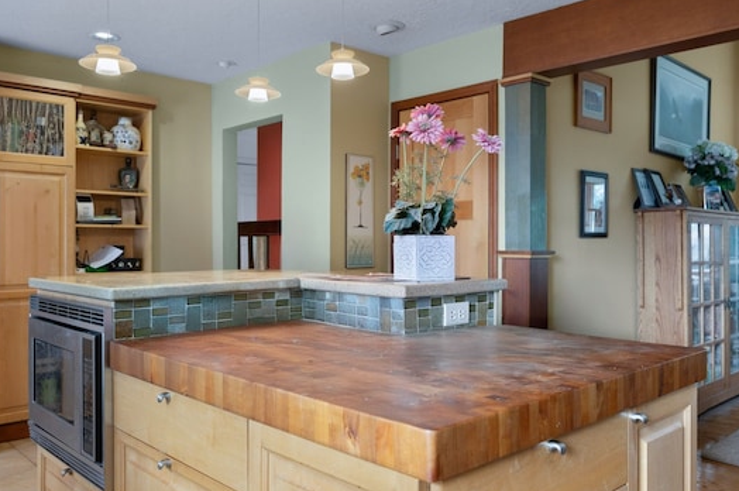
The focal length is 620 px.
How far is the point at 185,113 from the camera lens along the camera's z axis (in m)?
4.92

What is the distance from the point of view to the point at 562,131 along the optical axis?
376cm

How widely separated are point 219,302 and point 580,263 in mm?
2610

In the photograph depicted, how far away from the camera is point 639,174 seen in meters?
4.41

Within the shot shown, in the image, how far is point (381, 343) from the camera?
69.6 inches

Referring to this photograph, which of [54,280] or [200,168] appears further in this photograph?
[200,168]

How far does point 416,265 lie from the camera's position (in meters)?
2.11

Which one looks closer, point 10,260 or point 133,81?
point 10,260

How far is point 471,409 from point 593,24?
280 centimetres

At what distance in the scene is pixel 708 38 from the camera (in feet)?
9.47

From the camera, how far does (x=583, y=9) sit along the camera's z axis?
3.27 m

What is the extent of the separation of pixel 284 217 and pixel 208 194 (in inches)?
40.5

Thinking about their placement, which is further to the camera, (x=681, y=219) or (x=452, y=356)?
(x=681, y=219)

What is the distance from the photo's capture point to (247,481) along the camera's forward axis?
4.31 feet

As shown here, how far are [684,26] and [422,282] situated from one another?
6.40ft

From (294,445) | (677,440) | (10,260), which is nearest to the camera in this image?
(294,445)

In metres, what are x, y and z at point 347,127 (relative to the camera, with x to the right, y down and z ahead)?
(-0.14, -0.78, 4.08)

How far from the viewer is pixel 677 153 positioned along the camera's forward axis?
191 inches

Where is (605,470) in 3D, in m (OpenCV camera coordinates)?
(0.50, 0.47, 1.30)

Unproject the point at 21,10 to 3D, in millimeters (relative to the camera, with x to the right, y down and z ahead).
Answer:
(-1904, -1286, 3373)

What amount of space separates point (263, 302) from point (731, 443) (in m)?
3.22

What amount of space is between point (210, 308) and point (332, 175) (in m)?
2.10

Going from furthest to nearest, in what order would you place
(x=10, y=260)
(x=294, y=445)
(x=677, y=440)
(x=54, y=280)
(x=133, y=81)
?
(x=133, y=81) → (x=10, y=260) → (x=54, y=280) → (x=677, y=440) → (x=294, y=445)
